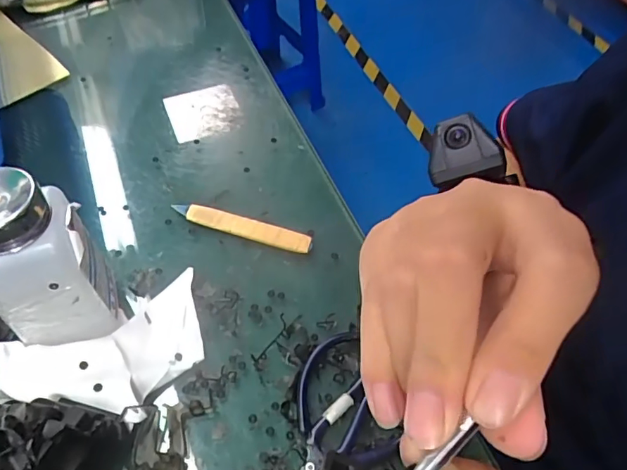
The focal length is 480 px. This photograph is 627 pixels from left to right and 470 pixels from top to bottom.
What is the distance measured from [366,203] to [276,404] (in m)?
1.287

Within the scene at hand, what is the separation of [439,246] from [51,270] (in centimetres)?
20.2

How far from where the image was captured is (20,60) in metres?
0.503

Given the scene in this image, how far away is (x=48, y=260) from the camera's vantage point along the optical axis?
23.7 centimetres

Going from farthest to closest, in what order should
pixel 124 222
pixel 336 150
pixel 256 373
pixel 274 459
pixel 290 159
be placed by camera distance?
pixel 336 150
pixel 124 222
pixel 290 159
pixel 256 373
pixel 274 459

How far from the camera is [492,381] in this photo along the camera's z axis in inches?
4.82

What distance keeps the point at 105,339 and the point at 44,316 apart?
0.140 ft

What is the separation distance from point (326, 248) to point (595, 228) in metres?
0.171

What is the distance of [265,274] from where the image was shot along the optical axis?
34.7cm

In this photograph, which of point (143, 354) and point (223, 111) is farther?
point (223, 111)

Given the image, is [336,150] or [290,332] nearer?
[290,332]

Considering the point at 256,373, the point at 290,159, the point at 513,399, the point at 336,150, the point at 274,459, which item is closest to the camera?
the point at 513,399

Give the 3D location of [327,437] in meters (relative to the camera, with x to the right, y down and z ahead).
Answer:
(0.008, 0.120, 0.286)

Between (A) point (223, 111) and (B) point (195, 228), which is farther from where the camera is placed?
(A) point (223, 111)

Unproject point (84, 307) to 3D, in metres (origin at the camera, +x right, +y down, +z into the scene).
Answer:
(-0.131, 0.041, 0.270)

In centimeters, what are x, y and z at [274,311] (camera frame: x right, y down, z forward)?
(-2.7, 5.3, 33.4)

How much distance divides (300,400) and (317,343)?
0.039 meters

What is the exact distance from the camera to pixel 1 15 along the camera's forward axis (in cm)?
50.5

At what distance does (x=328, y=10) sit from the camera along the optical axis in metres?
1.887

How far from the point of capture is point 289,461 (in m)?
0.280

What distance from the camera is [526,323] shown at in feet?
0.402

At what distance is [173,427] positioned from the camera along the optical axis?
28.5 centimetres

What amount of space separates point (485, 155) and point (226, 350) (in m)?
0.198
